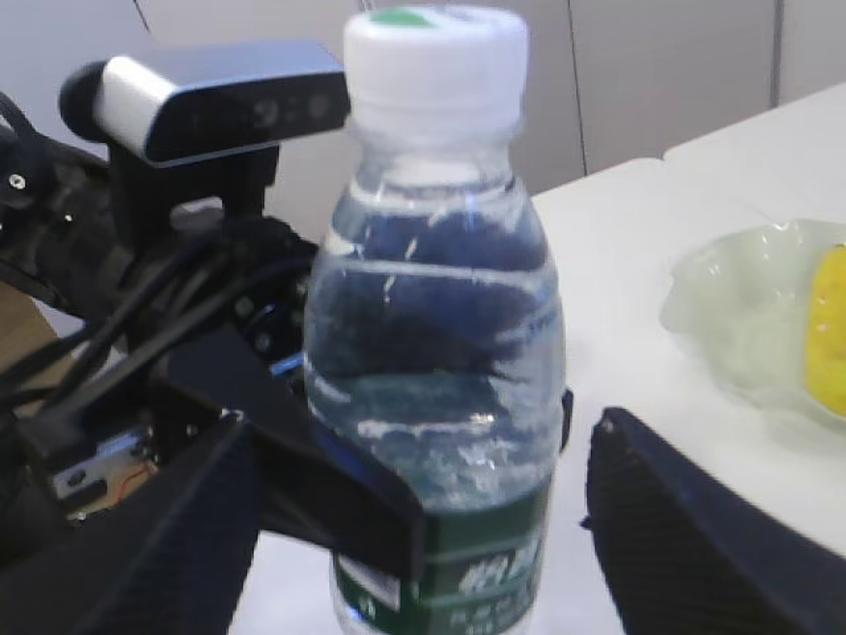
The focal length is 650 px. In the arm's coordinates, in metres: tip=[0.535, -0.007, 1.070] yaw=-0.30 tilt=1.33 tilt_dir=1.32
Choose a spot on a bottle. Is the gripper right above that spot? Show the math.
Bottle: pixel (436, 330)
Where the gripper would land: (439, 497)
Offset right in the picture ≈ 0.006 m
Offset up in the picture ≈ 0.018 m
Picture right, in the arm's axes = (cos(yaw), sin(yaw)) = (cos(-0.30), sin(-0.30)) = (0.955, -0.296)
Picture up, in the arm's axes = (-sin(yaw), cos(yaw)) = (0.296, 0.955)
Move = offset right * picture right + offset up * picture up = 0.006 * (0.955, -0.296) + 0.018 * (0.296, 0.955) = (0.011, 0.015) m
Target = tip + move = (0.535, -0.007) + (0.011, 0.015) = (0.546, 0.008) m
Length of the move = sqrt(0.011^2 + 0.015^2) = 0.019 m
Lined up (within 0.02 m)? 0.019 < 0.02, so yes
